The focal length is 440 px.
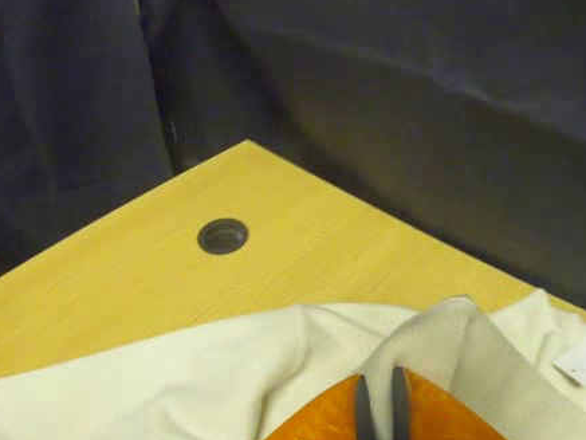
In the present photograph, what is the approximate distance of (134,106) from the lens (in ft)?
2.279

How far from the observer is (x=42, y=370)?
0.325 m

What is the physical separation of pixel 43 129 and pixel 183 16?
0.355 metres

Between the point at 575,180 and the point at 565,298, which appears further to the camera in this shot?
the point at 565,298

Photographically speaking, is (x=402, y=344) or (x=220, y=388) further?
(x=220, y=388)

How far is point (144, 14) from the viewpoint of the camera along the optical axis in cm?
60.0

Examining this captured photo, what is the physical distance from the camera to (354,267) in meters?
0.406

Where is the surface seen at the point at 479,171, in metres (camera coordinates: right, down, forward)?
(0.155, -0.045, 0.331)

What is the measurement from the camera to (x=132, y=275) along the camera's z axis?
0.429 metres

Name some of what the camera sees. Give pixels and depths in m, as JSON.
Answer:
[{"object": "garment", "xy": [126, 417], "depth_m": 0.275}, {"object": "table", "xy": [126, 270], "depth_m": 0.435}]

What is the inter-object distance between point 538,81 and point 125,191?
0.753m

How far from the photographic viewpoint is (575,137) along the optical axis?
9.62 inches

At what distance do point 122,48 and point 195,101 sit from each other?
166 millimetres

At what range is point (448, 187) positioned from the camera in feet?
1.213

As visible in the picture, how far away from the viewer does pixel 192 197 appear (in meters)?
0.523

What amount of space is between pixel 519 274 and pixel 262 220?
277 mm

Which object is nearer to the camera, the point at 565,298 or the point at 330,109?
the point at 565,298

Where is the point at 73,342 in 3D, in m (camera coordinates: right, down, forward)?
(-0.217, 0.134, 0.362)
